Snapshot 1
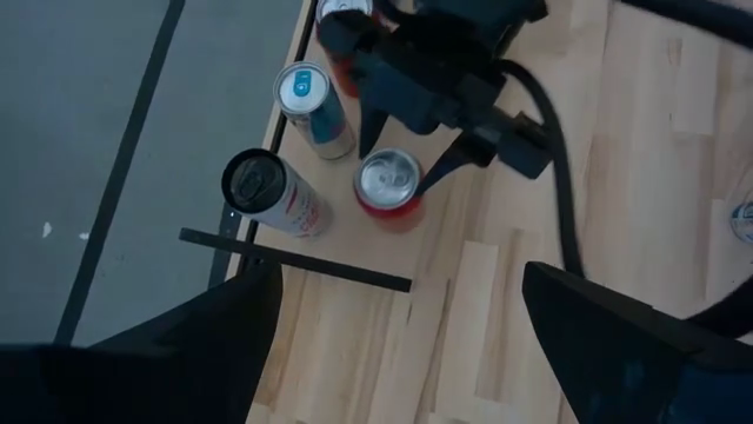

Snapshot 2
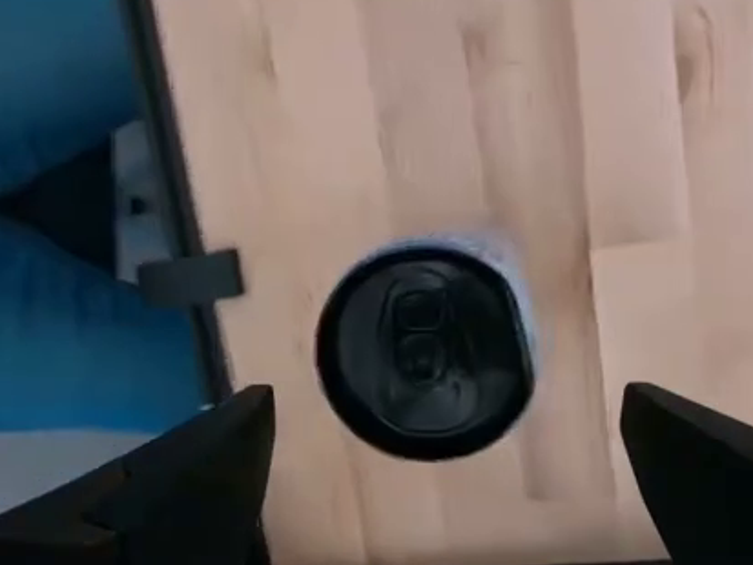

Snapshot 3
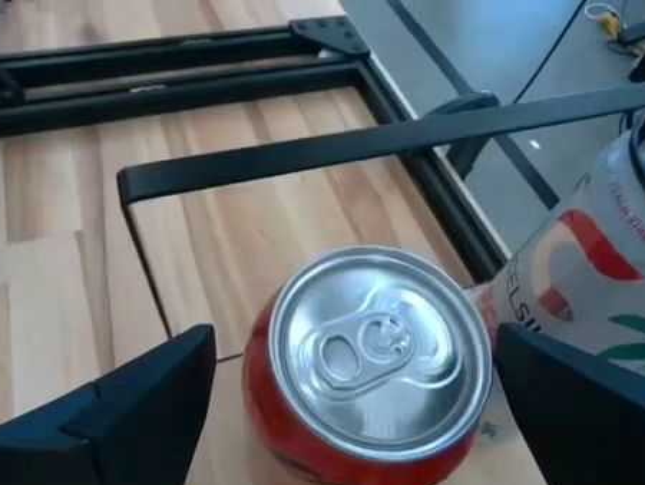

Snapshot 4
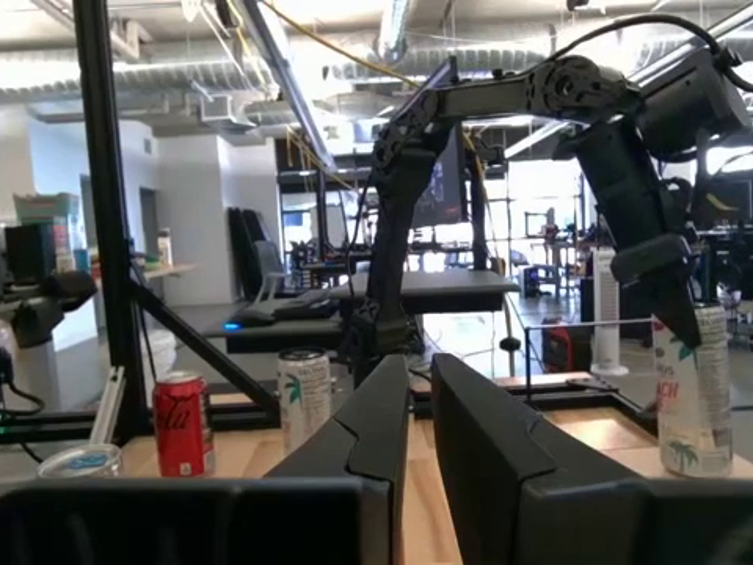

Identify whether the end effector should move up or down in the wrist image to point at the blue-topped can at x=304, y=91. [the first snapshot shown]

up

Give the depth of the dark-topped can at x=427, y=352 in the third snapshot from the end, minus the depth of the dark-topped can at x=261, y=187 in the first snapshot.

-163 mm

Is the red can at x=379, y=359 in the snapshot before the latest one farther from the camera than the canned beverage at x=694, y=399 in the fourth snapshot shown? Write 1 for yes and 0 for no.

0

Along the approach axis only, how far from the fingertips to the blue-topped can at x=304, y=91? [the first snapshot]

258 mm

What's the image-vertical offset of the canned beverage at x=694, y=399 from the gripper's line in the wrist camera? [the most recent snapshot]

193 mm down

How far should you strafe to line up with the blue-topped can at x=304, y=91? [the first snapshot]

78 mm left

